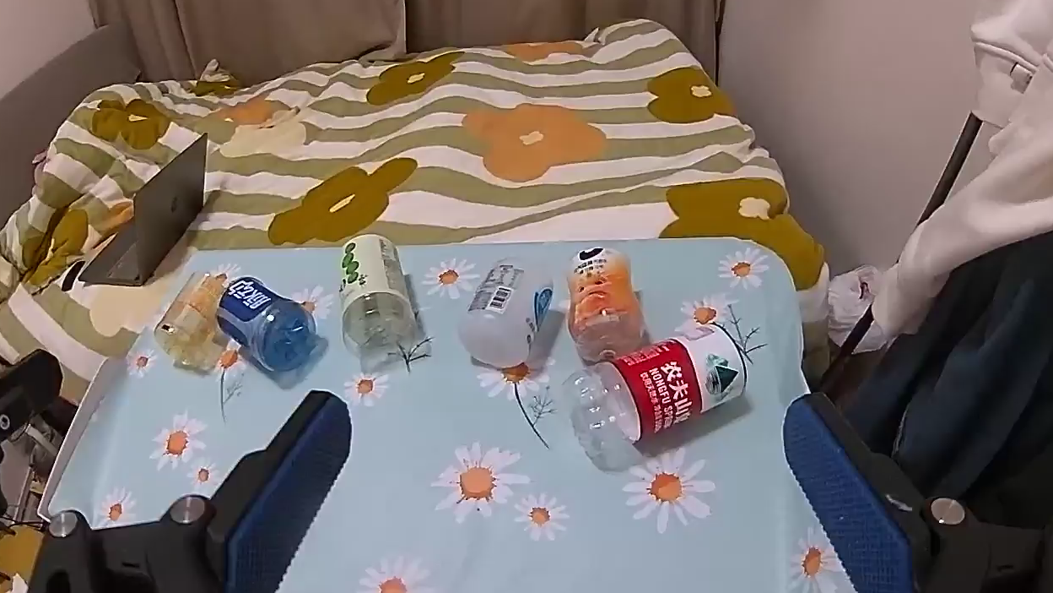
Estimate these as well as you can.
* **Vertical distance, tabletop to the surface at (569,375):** 0.0 centimeters.
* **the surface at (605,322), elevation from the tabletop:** 5.3 centimeters.
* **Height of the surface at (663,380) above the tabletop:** 5.8 centimeters.
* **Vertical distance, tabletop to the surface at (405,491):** 0.0 centimeters.
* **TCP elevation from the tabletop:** 23.8 centimeters.
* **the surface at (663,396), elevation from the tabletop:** 5.3 centimeters.
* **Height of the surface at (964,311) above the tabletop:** 14.9 centimeters.
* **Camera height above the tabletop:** 35.1 centimeters.
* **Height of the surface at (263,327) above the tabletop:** 5.7 centimeters.
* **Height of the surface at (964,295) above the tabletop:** 15.9 centimeters.
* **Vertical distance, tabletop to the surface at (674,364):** 6.0 centimeters.
